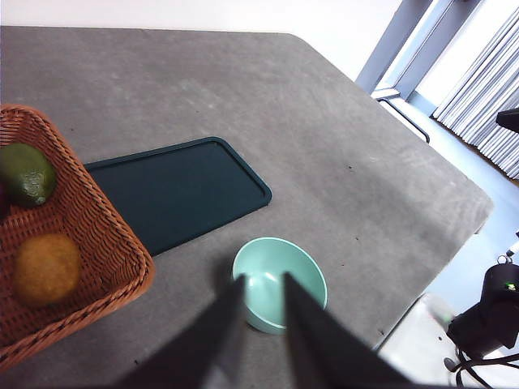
<question>What lateral offset do the fingertips have to make up to be aligned with the bowl located at (276, 255), in centimeters? Digits only. Positive means left.</question>
<answer>-1.2</answer>
<question>Please report the distance between the lens and the bowl located at (276, 255). Give it in centimeters. Digits only.</question>
<answer>48.3</answer>
